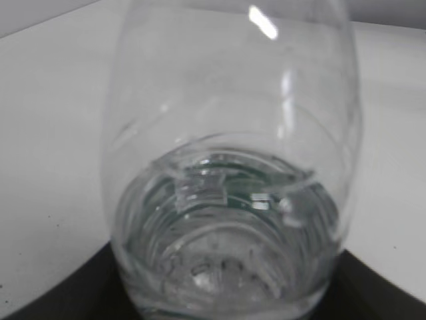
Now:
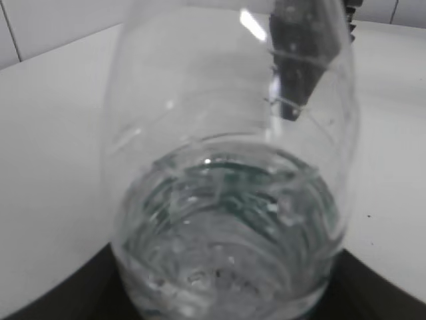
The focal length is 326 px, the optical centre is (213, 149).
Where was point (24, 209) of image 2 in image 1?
out of view
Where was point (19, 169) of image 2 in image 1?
out of view
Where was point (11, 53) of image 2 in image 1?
out of view
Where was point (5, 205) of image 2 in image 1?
out of view
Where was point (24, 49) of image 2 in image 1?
out of view
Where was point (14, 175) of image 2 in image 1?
out of view
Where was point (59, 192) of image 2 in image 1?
out of view
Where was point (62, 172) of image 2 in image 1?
out of view
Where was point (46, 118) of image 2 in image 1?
out of view
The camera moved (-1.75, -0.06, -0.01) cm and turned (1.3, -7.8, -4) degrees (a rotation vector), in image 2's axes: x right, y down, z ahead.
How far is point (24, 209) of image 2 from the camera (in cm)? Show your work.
Match in image 1: out of view, so can't triangulate
Depth by eye: about 18.1 cm
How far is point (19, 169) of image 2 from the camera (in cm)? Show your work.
Match in image 1: out of view, so can't triangulate
Depth by eye: about 20.7 cm
